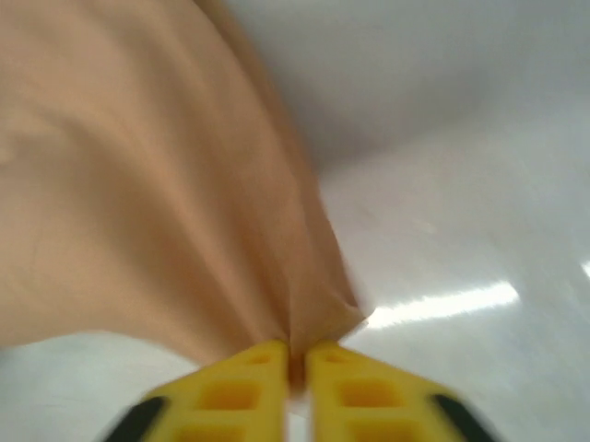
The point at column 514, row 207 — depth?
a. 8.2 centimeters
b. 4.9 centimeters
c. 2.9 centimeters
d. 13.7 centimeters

d

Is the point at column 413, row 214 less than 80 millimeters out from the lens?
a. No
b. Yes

a

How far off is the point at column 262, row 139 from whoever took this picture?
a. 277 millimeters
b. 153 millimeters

b

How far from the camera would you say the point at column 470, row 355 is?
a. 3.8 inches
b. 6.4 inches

b

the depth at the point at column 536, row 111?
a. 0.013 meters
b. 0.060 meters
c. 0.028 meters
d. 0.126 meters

d

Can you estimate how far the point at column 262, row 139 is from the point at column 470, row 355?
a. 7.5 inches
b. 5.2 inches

b

